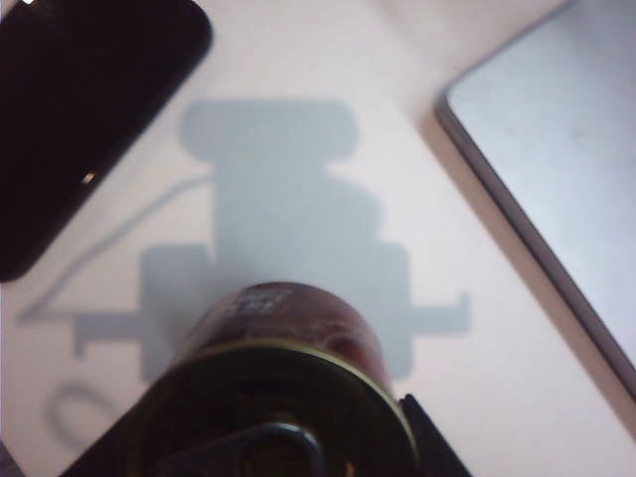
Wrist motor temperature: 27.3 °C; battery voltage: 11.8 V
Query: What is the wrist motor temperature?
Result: The wrist motor temperature is 27.3 °C.
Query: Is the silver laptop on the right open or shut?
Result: It is shut.
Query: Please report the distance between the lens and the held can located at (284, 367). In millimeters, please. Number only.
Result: 75
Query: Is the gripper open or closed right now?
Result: It is closed around a can.
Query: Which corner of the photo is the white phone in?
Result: The phone is black, not white, and it is in the top left corner.
